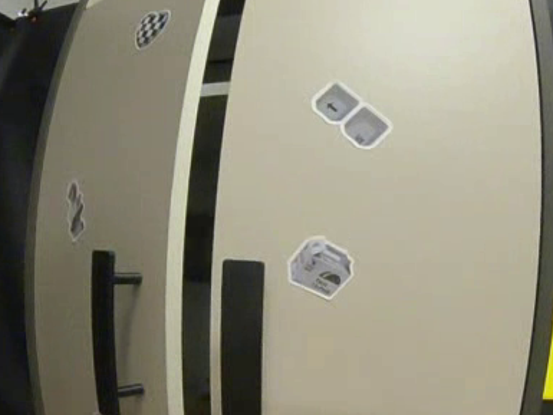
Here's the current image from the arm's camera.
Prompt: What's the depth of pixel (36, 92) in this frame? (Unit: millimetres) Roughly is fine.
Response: 1069 mm

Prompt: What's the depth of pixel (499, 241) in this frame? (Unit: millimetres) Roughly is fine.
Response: 326 mm

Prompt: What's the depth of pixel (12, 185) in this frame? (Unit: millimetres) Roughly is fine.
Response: 1036 mm

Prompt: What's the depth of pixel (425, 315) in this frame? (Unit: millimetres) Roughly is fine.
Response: 329 mm

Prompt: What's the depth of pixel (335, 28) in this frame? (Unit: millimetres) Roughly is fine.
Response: 377 mm

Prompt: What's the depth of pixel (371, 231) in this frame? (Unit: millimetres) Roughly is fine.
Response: 342 mm

